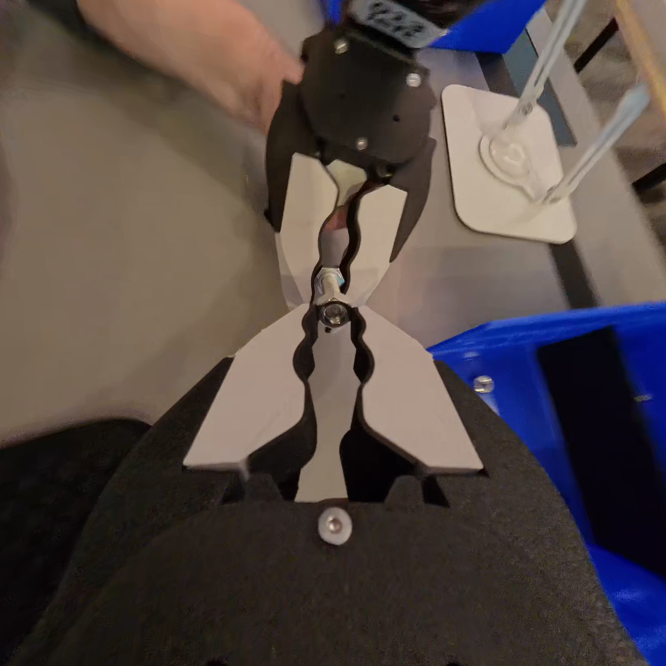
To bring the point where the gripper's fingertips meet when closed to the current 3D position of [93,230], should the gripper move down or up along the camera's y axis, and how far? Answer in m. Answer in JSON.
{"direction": "up", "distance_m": 0.078}

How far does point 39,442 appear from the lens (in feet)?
0.598

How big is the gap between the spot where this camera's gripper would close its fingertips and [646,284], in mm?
463

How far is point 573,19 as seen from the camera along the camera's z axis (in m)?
0.281

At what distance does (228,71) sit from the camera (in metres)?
0.207

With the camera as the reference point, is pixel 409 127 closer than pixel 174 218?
Yes

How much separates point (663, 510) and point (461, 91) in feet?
1.622

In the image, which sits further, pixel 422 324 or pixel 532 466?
pixel 422 324

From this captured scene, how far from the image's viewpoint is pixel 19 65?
26.8 cm

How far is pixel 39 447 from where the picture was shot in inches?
7.13

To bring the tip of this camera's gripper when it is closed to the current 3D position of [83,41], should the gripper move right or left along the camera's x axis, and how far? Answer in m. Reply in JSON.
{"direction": "left", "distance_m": 0.254}

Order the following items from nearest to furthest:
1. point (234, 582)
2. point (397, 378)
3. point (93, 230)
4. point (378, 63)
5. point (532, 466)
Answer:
point (234, 582), point (532, 466), point (397, 378), point (378, 63), point (93, 230)

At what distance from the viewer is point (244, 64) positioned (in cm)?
19.9

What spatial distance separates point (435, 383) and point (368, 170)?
13.7 centimetres

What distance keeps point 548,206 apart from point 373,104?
0.333 metres

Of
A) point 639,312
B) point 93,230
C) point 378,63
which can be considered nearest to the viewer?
point 378,63

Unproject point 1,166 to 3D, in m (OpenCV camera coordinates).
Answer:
(-0.284, -0.143, 0.240)

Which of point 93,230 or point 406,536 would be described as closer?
point 406,536

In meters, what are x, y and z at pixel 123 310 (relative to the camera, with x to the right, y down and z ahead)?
(-0.172, -0.018, 0.230)

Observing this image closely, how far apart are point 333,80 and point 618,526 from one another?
1.267ft

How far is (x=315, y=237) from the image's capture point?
15.3 cm

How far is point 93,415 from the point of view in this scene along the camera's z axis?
20.8 centimetres

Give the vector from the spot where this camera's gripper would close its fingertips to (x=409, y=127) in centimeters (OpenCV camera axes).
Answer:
(4.0, -9.9, 0.7)

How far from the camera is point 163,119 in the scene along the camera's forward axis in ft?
0.929

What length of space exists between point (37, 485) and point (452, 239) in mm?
405

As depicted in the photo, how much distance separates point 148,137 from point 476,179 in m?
0.364

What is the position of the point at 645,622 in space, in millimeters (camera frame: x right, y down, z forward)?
(205, 191, 184)
